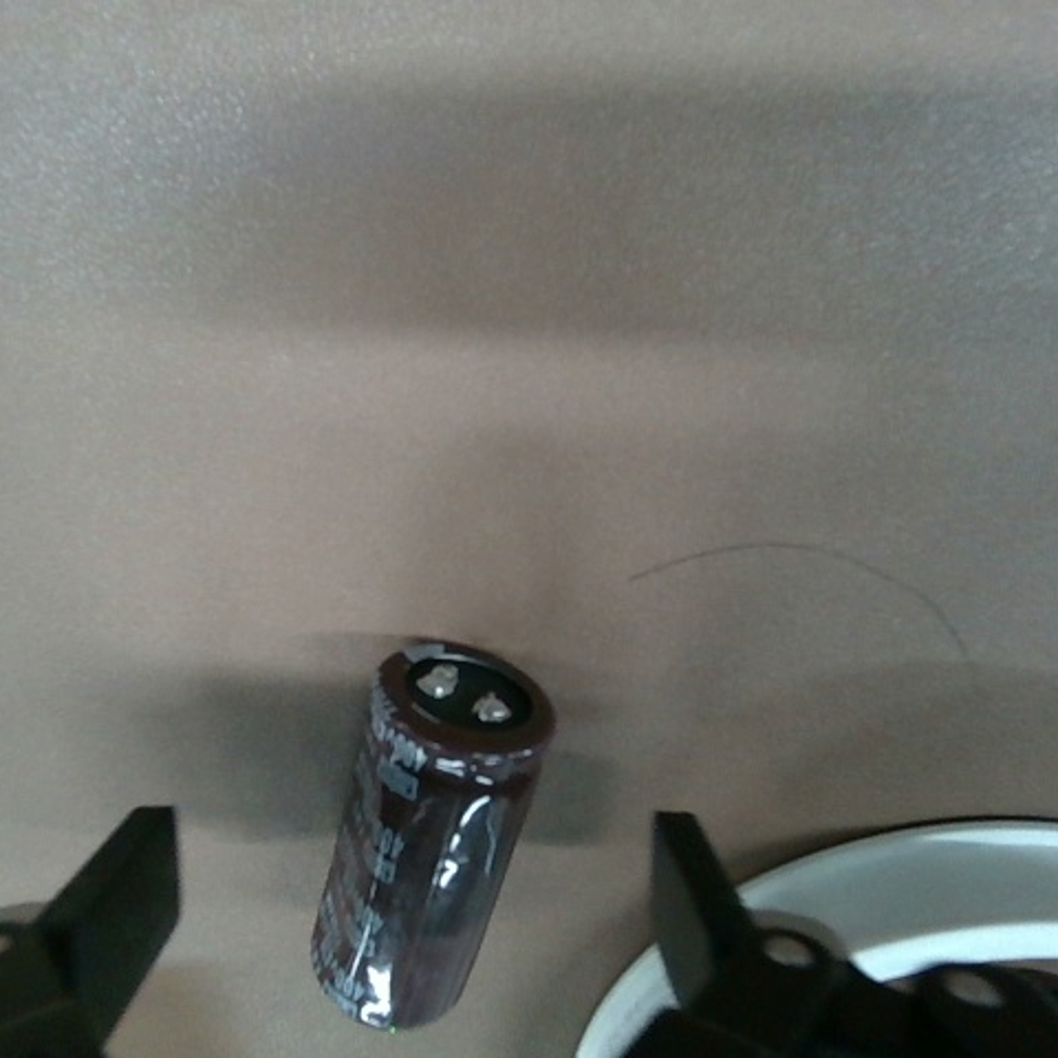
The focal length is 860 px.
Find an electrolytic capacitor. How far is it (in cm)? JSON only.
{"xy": [441, 851], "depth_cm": 13.2}
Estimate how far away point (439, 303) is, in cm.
12.8
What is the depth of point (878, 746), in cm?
15.5
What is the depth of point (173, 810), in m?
0.149
